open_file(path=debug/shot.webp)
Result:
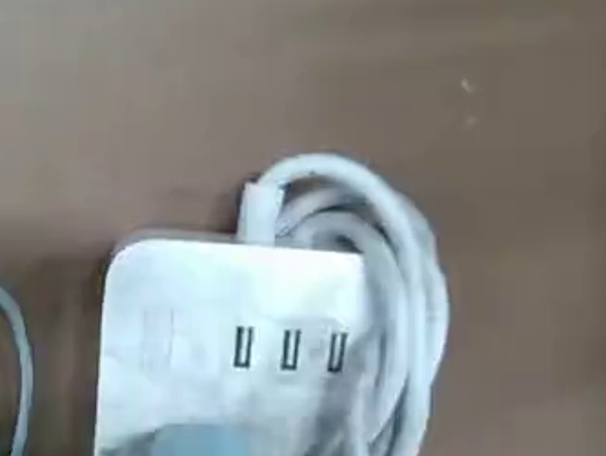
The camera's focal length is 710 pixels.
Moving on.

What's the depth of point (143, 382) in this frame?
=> Approximately 19.0 centimeters.
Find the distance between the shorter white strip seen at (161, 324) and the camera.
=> Approximately 19.1 centimeters.
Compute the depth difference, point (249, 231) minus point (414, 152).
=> Approximately -5.4 centimeters.
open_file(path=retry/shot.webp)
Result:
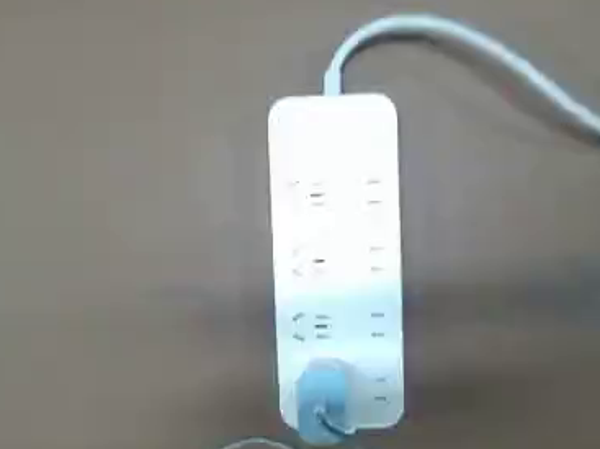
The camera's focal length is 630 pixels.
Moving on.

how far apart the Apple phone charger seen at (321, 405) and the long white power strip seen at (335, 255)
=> Approximately 10.1 centimeters.
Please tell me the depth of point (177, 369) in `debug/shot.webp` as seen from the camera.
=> Approximately 19.3 centimeters.
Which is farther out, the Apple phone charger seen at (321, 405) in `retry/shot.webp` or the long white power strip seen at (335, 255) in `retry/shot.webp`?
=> The long white power strip.
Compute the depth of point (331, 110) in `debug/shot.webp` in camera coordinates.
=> Approximately 24.1 centimeters.
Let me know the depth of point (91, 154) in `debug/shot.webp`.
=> Approximately 20.5 centimeters.
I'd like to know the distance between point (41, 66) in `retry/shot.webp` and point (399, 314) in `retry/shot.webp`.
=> Approximately 29.2 centimeters.
